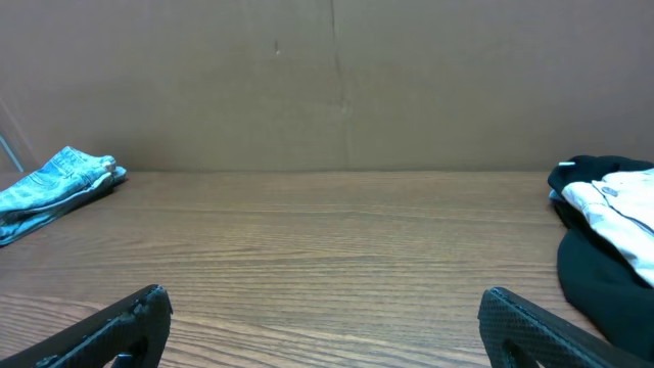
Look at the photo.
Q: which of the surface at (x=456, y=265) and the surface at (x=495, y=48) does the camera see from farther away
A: It would be the surface at (x=495, y=48).
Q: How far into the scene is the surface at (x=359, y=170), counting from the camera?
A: 25.6 in or so.
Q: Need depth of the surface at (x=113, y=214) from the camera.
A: I'd say 23.0 in.
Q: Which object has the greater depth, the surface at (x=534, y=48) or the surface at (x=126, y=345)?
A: The surface at (x=534, y=48) is further away.
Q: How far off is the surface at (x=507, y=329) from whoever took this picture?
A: The camera is 3.2 in from the surface at (x=507, y=329).
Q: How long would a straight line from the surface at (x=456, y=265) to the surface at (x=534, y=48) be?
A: approx 13.9 in
